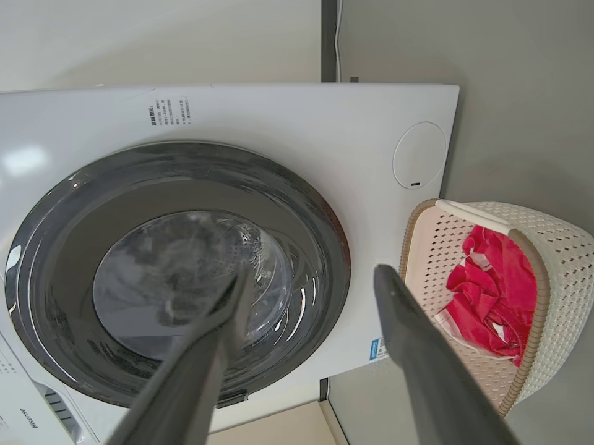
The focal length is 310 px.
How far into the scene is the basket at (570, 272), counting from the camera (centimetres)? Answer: 30.0
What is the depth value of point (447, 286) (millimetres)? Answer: 539
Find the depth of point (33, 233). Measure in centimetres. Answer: 37.6
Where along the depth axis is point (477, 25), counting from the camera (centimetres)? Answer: 46.7
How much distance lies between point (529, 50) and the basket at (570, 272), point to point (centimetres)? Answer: 29.6
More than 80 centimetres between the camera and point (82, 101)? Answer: no
